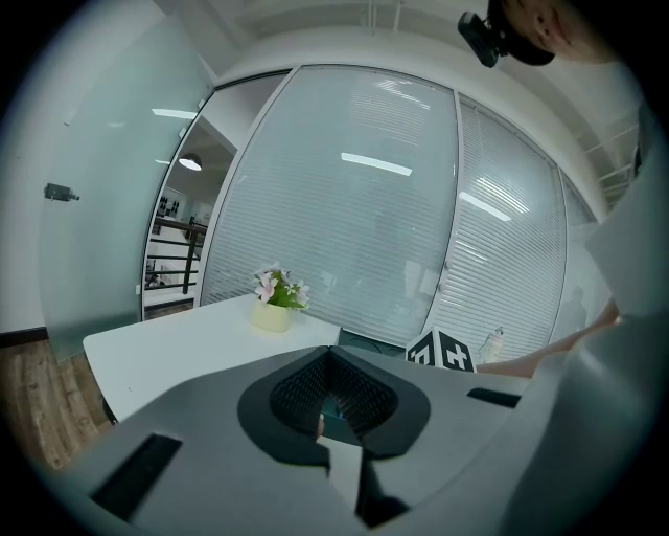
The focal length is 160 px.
The depth of the surface at [307, 162] is 26 inches.
In the real scene, the surface at [260, 369] and the surface at [307, 162] are separated by 32 inches, point to point.
Out of the surface at [356, 324] and the surface at [206, 202], the one further from the camera is the surface at [206, 202].
The distance from the surface at [314, 344] to the surface at [206, 202] is 127 inches.
Ranking the surface at [314, 344] and the surface at [260, 369] by depth, the farther comes out as the surface at [314, 344].
The z-distance from the camera to the surface at [279, 333] is 17 inches.
A string stretched from the surface at [356, 324] to the surface at [279, 333] would measure 13 inches.
